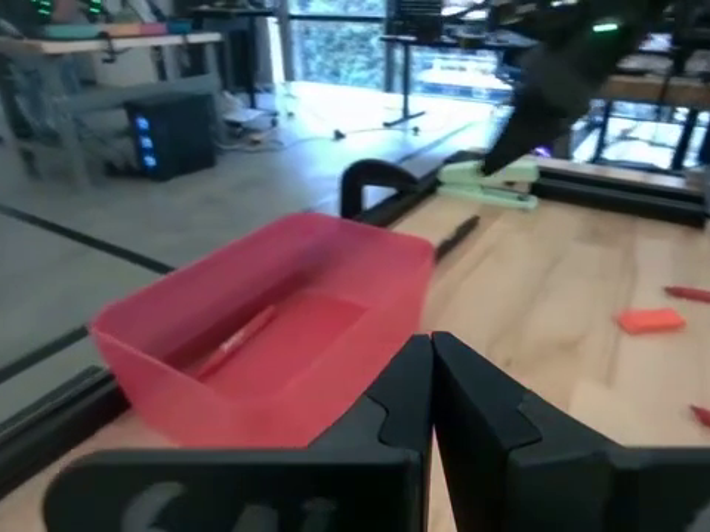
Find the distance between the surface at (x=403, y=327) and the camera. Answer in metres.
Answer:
Close to 0.316 metres.
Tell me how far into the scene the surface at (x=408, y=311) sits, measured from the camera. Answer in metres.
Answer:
Around 0.314 metres.
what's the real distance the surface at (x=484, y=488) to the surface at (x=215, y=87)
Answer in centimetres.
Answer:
Roughly 377.9 centimetres.
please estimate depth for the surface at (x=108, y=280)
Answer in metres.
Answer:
It's roughly 2.067 metres from the lens.
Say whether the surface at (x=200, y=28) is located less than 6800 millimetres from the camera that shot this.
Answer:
Yes.
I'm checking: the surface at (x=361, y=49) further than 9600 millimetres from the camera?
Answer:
No.
